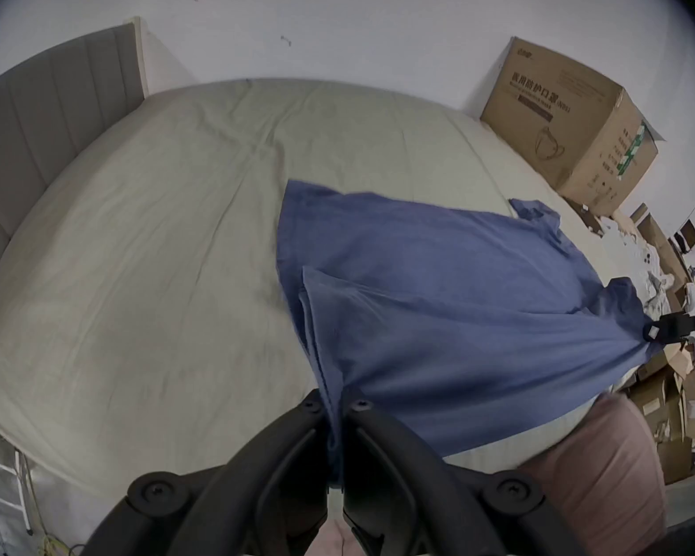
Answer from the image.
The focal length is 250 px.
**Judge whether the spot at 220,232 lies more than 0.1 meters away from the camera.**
Yes.

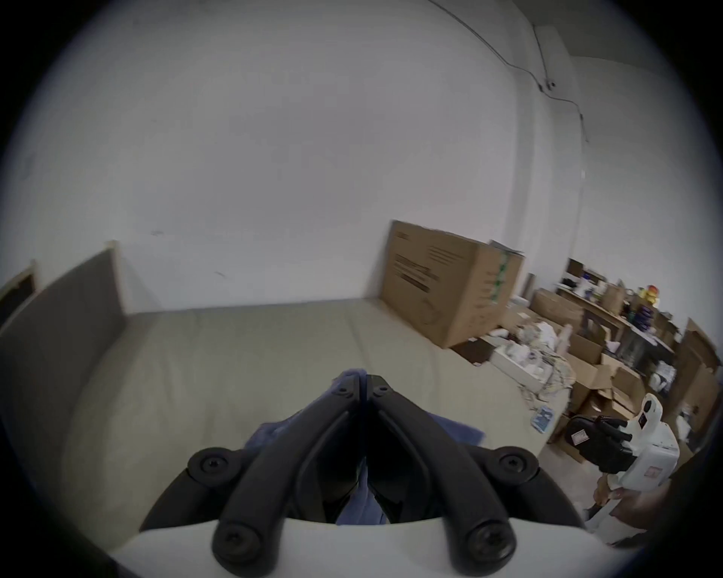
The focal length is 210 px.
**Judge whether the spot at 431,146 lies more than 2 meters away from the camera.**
No.

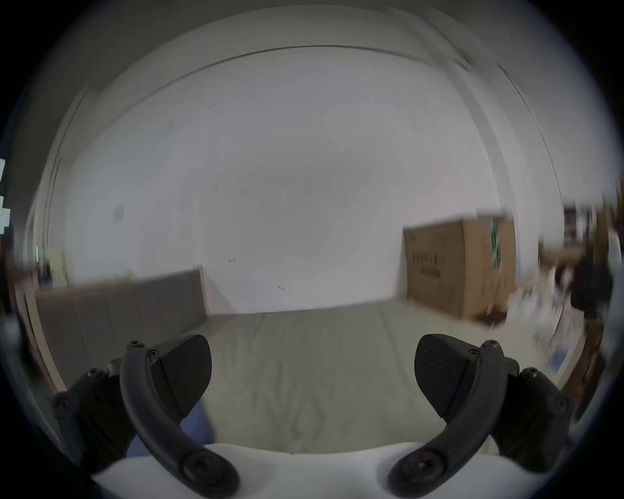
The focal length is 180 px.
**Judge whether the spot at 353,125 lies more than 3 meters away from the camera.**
No.

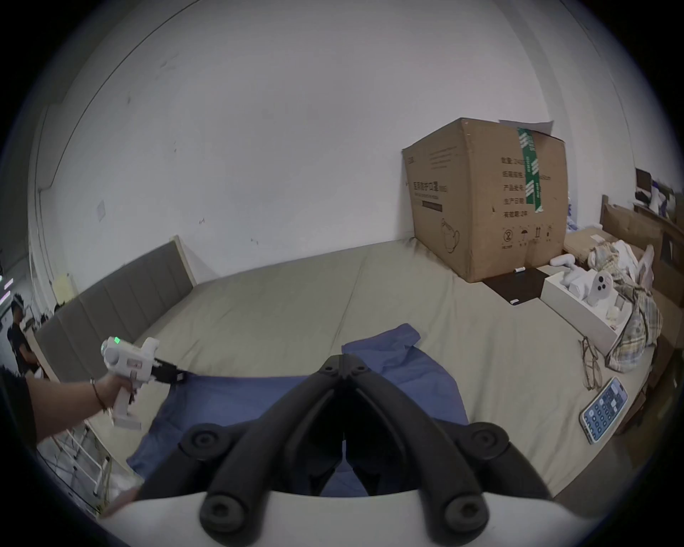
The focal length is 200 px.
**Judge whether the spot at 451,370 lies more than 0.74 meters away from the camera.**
No.

